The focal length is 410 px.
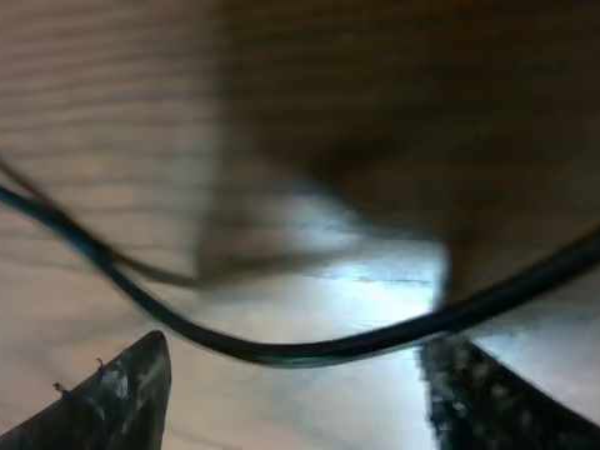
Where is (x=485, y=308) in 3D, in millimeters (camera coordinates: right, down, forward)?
(40, 18, 89)

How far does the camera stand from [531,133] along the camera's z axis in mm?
70

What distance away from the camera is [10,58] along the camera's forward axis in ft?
0.295

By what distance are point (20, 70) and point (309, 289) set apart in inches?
3.34

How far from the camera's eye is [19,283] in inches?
5.16

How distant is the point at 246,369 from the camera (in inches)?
4.75

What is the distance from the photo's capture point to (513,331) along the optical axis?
0.296ft

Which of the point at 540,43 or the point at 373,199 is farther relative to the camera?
the point at 373,199

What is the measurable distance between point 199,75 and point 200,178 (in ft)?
0.074

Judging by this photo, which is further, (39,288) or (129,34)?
(39,288)

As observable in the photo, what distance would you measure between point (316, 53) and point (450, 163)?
0.105 ft

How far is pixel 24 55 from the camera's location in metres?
0.089

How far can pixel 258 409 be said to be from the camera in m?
0.129

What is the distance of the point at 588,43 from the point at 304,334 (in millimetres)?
84

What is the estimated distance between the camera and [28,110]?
0.096 metres

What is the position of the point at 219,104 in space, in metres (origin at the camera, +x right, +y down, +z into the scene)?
(-0.017, -0.025, 0.082)

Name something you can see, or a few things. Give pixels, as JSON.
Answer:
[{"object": "cable", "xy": [305, 348]}]

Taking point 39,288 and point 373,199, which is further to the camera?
point 39,288
